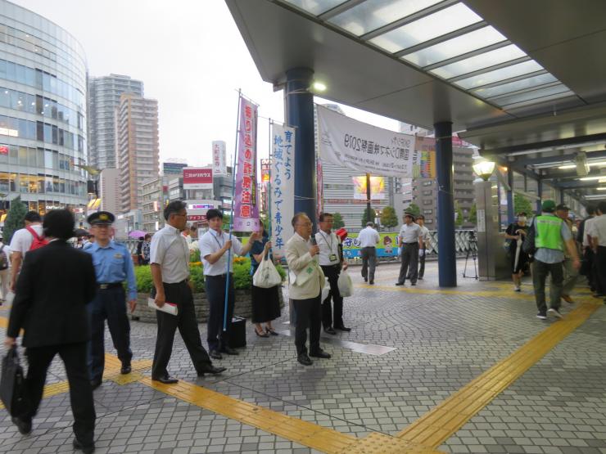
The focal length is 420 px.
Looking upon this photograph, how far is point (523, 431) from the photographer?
3021 millimetres

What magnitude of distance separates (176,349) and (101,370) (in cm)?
134

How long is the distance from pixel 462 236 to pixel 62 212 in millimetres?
23054

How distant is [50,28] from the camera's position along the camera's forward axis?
2190 inches

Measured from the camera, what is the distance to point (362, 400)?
3682mm

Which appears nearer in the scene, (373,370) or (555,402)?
(555,402)

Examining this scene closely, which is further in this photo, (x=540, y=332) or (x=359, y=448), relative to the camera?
(x=540, y=332)

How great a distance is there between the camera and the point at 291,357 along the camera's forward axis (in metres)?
5.01

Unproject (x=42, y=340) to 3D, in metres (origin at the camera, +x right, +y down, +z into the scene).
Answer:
(-1.75, 0.77, 2.84)

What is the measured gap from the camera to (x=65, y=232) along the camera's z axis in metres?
3.06

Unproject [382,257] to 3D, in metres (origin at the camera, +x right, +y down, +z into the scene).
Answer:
(3.76, 1.43, 19.86)

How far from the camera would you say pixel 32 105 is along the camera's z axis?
52062 millimetres

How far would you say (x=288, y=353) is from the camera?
5.18 metres

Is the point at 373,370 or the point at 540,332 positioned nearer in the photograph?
the point at 373,370

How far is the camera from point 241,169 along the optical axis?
5.59m

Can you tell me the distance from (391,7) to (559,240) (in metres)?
4.32

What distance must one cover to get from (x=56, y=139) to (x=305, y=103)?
6022 cm

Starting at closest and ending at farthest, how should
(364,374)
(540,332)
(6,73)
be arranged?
1. (364,374)
2. (540,332)
3. (6,73)

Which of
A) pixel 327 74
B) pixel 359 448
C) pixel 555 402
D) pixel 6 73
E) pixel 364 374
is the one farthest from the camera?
pixel 6 73

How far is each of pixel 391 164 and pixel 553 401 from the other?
556 centimetres

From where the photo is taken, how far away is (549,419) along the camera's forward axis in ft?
10.5

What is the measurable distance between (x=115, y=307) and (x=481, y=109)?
27.5 feet

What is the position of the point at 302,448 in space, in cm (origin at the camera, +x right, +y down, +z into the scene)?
(0, 151, 287)
